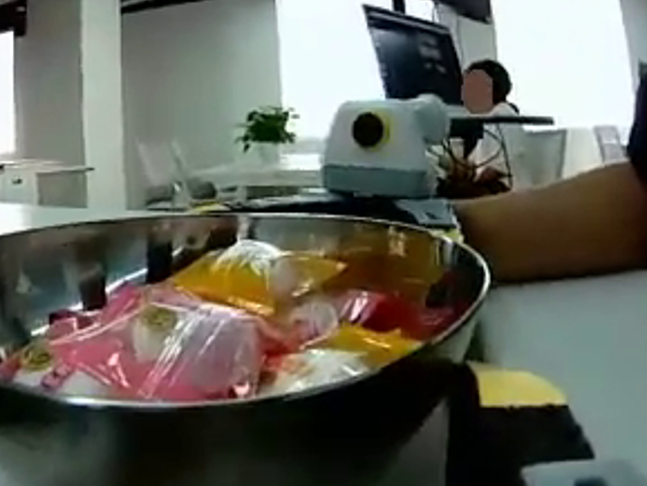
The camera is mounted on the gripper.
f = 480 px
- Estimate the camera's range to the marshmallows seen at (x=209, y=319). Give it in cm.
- around 12.9 cm
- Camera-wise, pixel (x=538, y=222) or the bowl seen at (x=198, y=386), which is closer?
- the bowl seen at (x=198, y=386)
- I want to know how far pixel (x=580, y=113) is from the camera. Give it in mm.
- around 4202 mm
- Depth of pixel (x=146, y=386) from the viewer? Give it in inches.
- around 4.4 in
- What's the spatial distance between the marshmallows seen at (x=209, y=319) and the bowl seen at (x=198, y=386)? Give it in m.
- around 0.021 m
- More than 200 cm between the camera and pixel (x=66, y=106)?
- yep
